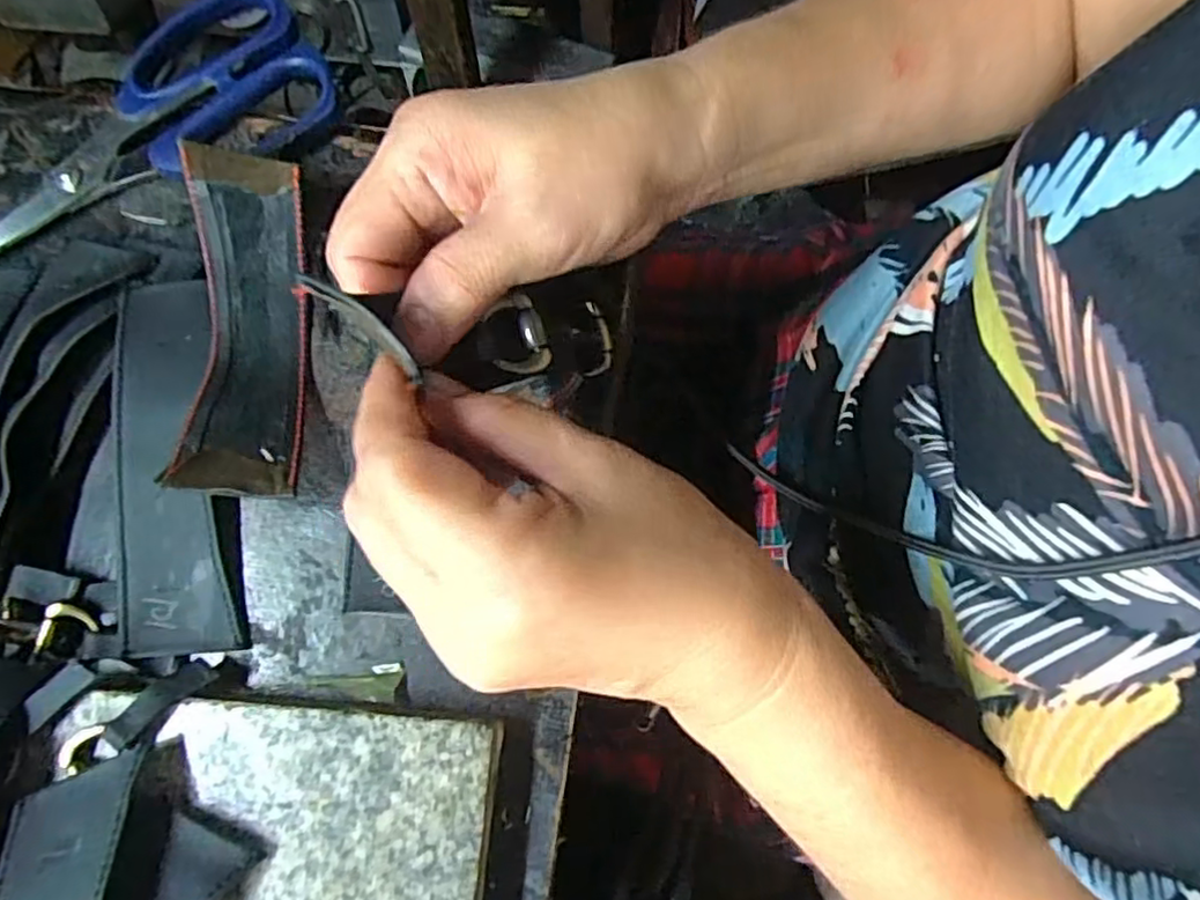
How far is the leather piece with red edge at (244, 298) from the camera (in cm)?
26.0
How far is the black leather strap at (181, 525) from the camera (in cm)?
25.9
